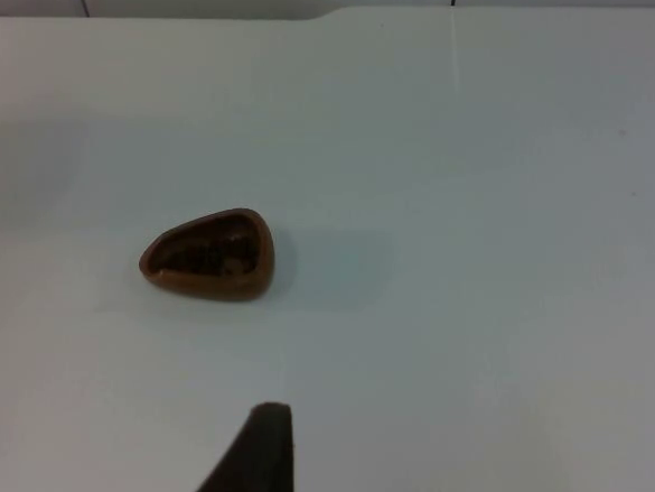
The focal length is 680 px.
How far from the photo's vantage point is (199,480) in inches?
15.61

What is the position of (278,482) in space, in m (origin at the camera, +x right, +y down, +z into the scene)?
(-0.007, 0.033, 0.093)

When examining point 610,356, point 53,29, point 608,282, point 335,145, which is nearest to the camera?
point 610,356

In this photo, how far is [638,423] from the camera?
416 millimetres

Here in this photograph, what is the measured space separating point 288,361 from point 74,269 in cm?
18.0

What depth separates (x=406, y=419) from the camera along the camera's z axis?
42.0 centimetres

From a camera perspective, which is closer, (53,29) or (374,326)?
(374,326)

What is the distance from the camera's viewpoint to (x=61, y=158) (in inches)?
23.10

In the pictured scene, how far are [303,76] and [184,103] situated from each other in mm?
117

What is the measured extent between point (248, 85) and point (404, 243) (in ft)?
0.796

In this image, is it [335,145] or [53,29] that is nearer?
[335,145]

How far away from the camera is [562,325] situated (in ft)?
1.525

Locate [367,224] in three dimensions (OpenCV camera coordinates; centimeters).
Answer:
(3.1, -1.7, 53.0)

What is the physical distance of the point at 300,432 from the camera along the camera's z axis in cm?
41.5

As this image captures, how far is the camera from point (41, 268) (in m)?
0.506

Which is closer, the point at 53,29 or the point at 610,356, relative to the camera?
the point at 610,356

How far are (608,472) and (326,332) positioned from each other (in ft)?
0.625

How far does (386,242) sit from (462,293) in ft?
0.232

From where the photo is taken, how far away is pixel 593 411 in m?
0.422

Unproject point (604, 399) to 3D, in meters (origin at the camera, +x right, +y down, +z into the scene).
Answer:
(0.172, 0.096, 0.427)

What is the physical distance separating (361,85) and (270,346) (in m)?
0.301

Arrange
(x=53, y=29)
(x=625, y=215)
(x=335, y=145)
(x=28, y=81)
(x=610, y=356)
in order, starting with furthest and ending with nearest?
(x=53, y=29) → (x=28, y=81) → (x=335, y=145) → (x=625, y=215) → (x=610, y=356)

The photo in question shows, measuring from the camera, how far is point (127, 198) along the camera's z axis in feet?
1.813
